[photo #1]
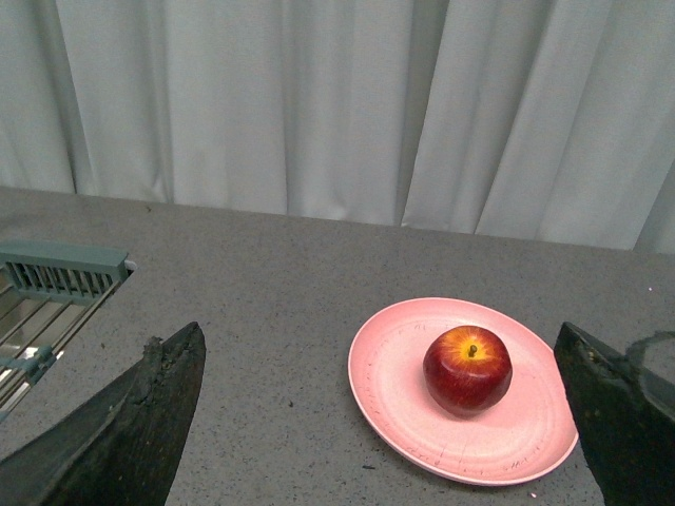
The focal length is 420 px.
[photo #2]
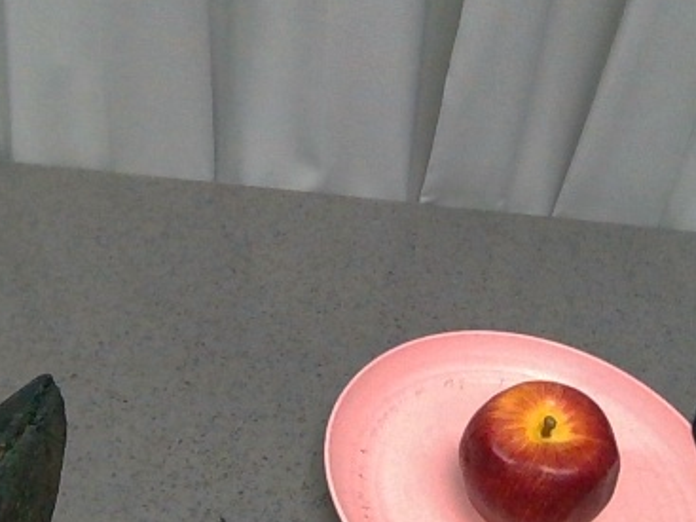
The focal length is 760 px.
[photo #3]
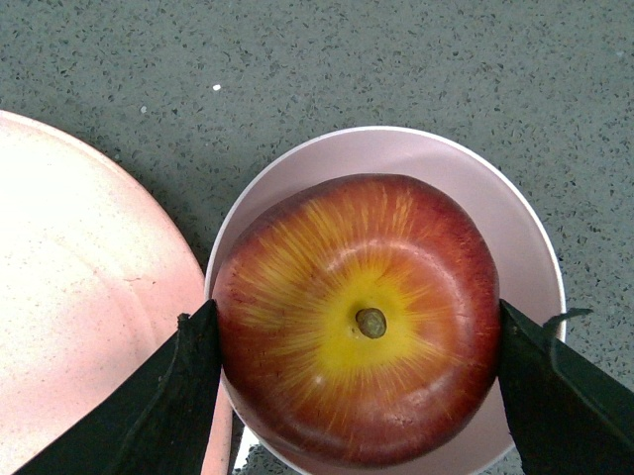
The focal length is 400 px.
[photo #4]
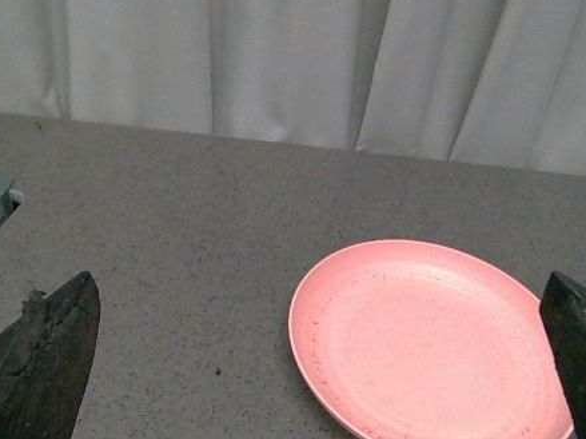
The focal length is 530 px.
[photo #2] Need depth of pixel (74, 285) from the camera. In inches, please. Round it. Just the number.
23
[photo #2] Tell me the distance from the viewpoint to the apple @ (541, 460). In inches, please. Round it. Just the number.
15
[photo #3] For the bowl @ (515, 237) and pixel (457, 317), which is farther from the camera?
bowl @ (515, 237)
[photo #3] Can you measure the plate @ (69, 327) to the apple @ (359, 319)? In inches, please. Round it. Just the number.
5
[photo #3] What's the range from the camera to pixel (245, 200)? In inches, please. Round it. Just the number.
5
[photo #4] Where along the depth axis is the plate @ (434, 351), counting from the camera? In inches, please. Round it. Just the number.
18
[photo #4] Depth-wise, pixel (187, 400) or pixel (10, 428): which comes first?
pixel (10, 428)
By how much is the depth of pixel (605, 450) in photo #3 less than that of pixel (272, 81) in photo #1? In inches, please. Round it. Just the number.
22
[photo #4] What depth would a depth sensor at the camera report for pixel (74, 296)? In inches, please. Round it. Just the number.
3
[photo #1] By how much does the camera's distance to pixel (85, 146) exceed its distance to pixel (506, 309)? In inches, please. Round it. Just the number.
7
